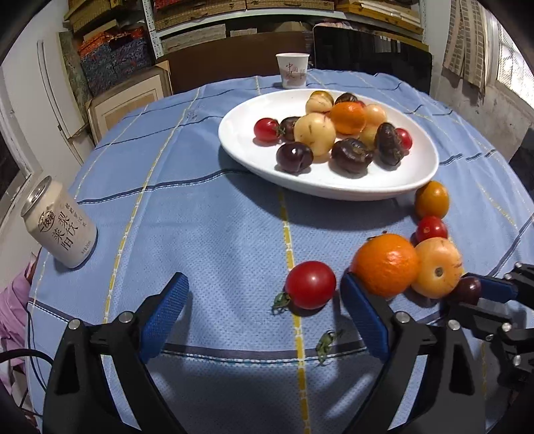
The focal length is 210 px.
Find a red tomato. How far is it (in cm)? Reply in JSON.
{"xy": [310, 283], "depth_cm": 10.7}
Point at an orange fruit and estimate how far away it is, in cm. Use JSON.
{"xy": [386, 265], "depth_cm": 9.1}
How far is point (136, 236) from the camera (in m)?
0.17
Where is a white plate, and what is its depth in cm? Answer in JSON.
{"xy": [418, 168], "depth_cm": 16.6}
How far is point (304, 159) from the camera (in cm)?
17.0
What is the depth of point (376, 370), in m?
0.09
